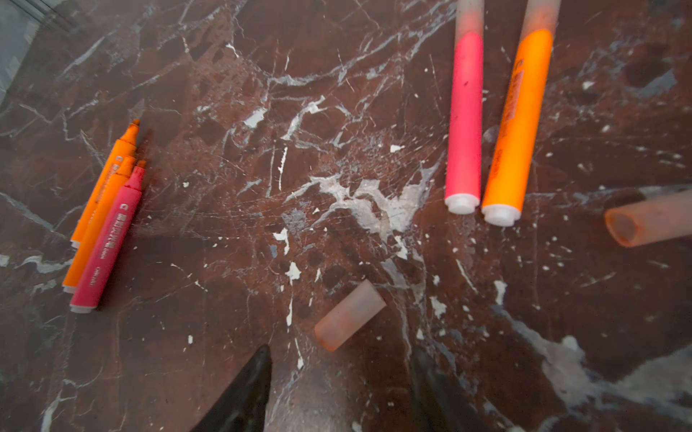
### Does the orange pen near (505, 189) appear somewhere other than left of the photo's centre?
yes

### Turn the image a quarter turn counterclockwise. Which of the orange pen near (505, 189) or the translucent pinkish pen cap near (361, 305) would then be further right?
the translucent pinkish pen cap

